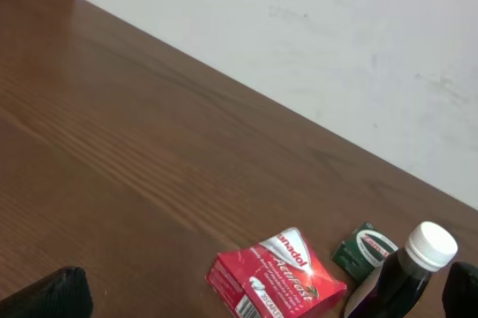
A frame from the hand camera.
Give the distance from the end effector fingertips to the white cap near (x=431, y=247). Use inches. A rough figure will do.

8 inches in a straight line.

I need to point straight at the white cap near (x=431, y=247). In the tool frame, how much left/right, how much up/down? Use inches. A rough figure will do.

It's 5 inches right and 4 inches down in the gripper's frame.

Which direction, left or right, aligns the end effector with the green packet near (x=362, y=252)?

Should be right.

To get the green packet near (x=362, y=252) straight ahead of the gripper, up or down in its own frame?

Move the gripper down.

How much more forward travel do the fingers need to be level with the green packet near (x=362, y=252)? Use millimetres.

208 millimetres in the pointing direction.

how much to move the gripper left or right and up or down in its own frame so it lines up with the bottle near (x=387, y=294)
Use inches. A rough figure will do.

To line the gripper up with the bottle near (x=387, y=294) in its own frame, it should move 4 inches right and 6 inches down.

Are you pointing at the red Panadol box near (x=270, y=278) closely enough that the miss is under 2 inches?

No.

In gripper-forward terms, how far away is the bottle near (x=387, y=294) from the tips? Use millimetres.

Around 130 millimetres to go.

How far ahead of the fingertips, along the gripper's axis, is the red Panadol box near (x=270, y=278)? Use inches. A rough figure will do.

5 inches in the pointing direction.

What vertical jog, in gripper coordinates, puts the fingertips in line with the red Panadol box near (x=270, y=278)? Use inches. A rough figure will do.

Move the gripper 5 inches down.

